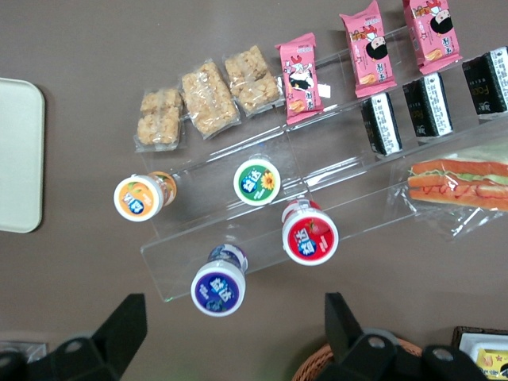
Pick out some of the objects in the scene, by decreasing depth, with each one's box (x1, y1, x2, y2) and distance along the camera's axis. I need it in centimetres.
- white plastic tray: [460, 333, 508, 362], 54.1 cm
- white plastic tray: [0, 78, 44, 233], 52.4 cm
- clear plastic tray: [141, 28, 480, 301], 51.7 cm
- pink snack package: [275, 33, 323, 124], 43.7 cm
- pink snack package: [340, 0, 396, 98], 43.4 cm
- pink snack package: [403, 0, 462, 75], 42.5 cm
- black snack package: [361, 93, 402, 156], 36.7 cm
- black snack package: [462, 47, 508, 115], 36.5 cm
- black snack package: [403, 73, 453, 137], 36.4 cm
- blue lid jar: [190, 244, 248, 317], 31.4 cm
- red lid jar: [282, 198, 340, 266], 30.1 cm
- packaged sandwich: [408, 138, 508, 211], 29.0 cm

